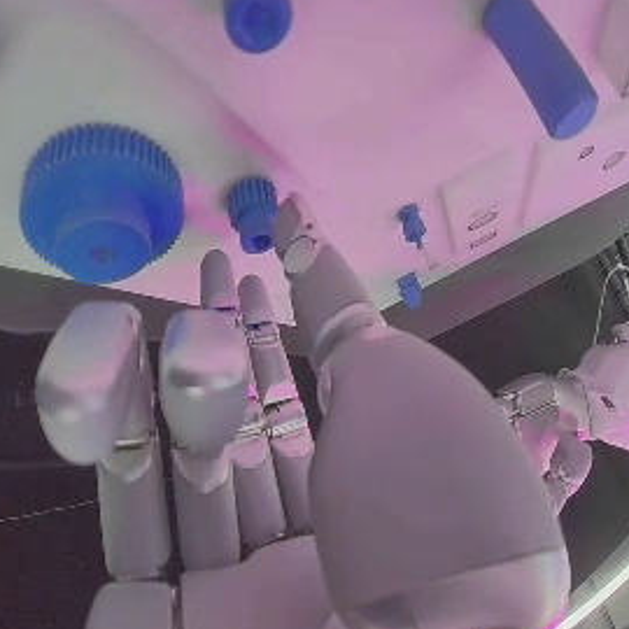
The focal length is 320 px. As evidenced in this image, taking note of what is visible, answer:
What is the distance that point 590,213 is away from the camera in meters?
0.271

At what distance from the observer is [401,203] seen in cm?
17.6

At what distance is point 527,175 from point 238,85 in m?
0.194

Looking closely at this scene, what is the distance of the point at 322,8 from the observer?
64 mm

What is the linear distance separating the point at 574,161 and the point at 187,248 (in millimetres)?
246

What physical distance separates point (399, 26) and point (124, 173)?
8.7cm

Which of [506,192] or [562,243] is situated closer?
[506,192]

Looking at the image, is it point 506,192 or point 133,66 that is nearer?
point 133,66

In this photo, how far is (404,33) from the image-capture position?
74 mm

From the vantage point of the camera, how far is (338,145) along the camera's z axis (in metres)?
0.114

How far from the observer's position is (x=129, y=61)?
0.068 meters

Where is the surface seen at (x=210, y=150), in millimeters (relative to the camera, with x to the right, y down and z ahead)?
(-38, -48, 107)

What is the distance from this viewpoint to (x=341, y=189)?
145 millimetres

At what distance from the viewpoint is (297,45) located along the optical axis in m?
0.072

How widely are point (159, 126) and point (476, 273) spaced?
365mm

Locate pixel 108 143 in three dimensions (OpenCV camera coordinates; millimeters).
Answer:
(-62, -42, 80)

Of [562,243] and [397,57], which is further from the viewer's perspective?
[562,243]

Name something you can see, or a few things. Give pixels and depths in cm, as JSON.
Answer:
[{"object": "large blue gear", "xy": [103, 201], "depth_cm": 8.4}, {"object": "small blue gear", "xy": [255, 208], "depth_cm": 12.6}]
